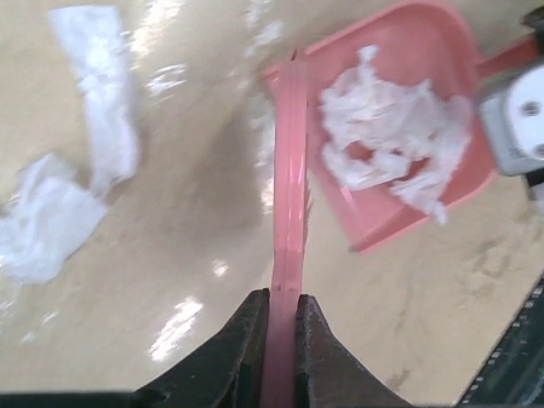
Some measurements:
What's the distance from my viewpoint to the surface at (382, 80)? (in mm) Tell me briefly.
Along the camera's viewing axis, the surface at (382, 80) is 316 millimetres out.

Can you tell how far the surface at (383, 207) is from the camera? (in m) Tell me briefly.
From the viewpoint of this photo, the surface at (383, 207) is 0.34 metres away.

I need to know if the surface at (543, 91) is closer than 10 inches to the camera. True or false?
True.

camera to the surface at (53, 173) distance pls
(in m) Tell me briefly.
From where the picture was taken, the surface at (53, 173) is about 0.28 metres away.

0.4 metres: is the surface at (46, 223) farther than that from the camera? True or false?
False.

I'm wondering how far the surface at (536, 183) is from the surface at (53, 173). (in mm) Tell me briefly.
As the crow flies, the surface at (53, 173) to the surface at (536, 183) is 253 millimetres.

